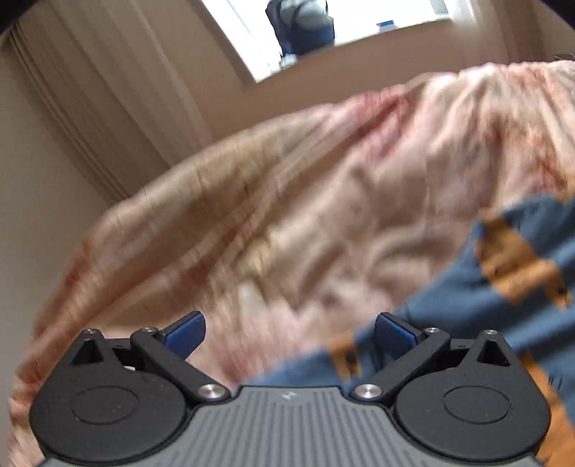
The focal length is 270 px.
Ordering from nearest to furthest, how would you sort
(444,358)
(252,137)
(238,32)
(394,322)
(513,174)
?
(444,358), (394,322), (513,174), (252,137), (238,32)

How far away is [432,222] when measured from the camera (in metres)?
0.173

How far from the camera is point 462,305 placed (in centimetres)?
12.7

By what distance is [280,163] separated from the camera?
0.285 metres

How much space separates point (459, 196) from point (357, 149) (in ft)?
0.363

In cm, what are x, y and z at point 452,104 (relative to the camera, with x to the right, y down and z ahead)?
(17.6, -15.8, 22.0)

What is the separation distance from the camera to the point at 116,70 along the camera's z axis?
1.041 m

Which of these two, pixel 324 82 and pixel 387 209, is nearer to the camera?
pixel 387 209

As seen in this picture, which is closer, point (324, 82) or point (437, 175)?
point (437, 175)

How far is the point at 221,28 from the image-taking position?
1012 mm

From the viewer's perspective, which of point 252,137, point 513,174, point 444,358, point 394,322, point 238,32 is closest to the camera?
point 444,358

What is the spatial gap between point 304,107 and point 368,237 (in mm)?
1372

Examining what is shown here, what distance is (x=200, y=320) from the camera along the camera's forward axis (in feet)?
0.440

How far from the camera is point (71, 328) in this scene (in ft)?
0.951

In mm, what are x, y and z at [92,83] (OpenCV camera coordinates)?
(-1217, -1026, 1055)

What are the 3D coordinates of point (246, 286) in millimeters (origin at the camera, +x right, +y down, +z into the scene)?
(-36, 30, 214)

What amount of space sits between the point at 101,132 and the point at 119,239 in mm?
1567

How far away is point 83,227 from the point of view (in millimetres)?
1406

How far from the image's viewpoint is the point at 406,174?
0.642ft

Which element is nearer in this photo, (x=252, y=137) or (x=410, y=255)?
(x=410, y=255)

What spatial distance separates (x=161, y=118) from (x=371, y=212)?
1530 millimetres

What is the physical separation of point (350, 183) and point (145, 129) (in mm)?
1648

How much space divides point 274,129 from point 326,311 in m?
0.255
